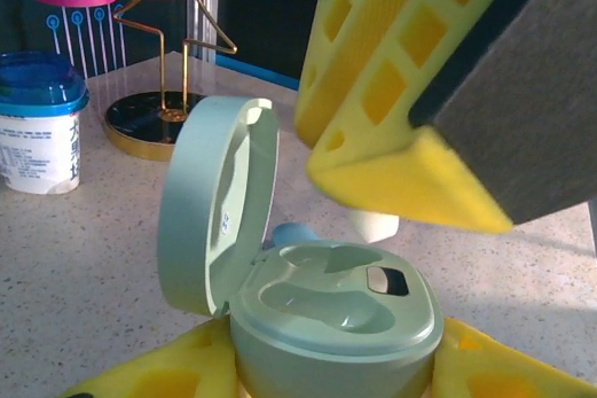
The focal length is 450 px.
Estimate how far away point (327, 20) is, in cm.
10.4
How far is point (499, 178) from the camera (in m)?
0.07
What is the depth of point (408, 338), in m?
0.07
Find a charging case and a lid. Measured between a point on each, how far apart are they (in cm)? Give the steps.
Charging case: at (314, 346), depth ≈ 6.6 cm
Lid: at (203, 247), depth ≈ 6.4 cm
Offset across the image ≈ 2.2 cm
Depth offset = 6.6 − 6.4 = 0.2 cm
Total distance = √(offset across the image² + depth offset²) = √(2.2² + 0.2²) = 2.2 cm
